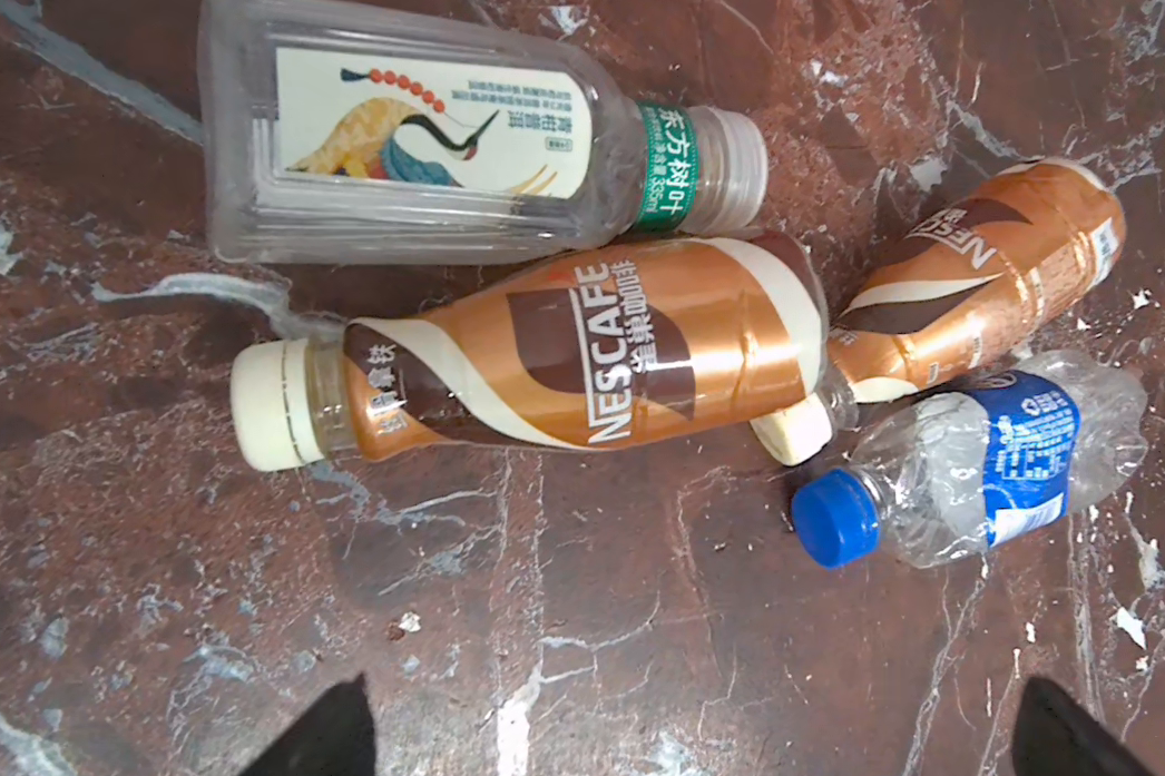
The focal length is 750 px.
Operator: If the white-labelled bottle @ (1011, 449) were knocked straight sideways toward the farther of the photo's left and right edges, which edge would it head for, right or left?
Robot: left
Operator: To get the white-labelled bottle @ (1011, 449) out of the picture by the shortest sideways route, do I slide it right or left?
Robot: right
